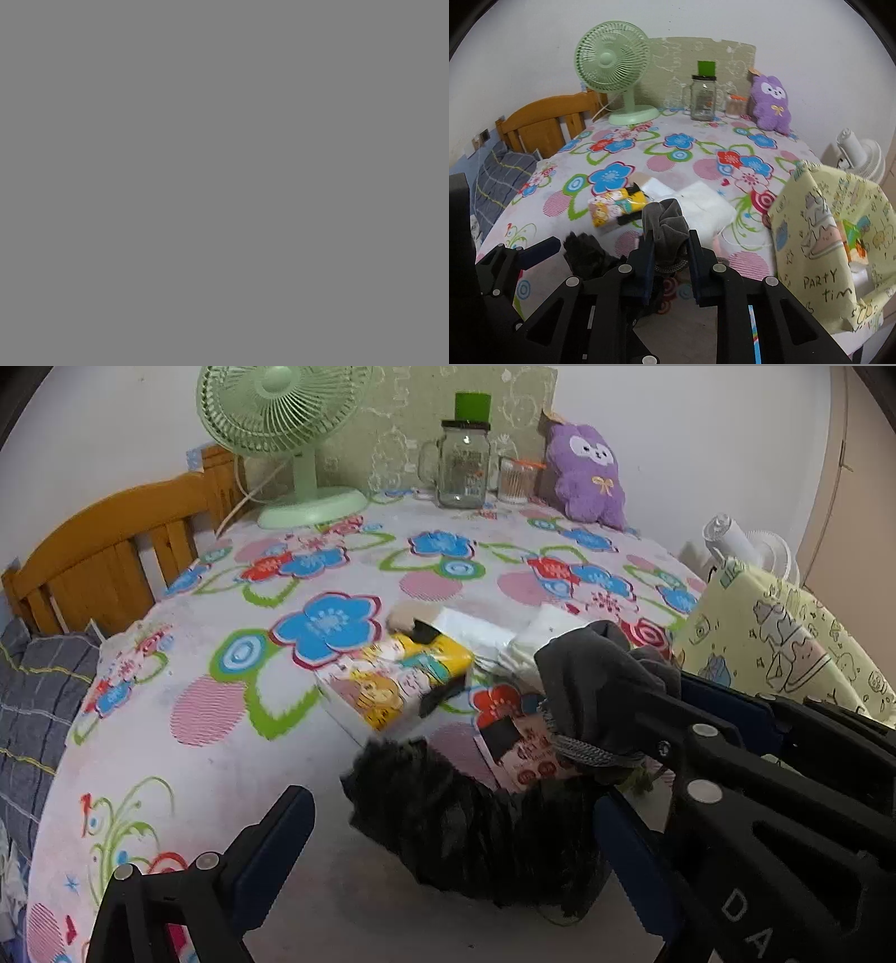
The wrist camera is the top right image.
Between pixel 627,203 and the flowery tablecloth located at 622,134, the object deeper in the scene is the flowery tablecloth located at 622,134.
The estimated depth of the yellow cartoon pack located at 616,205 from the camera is 200 mm.
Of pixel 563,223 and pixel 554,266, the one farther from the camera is pixel 563,223.
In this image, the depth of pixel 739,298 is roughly 56 mm.
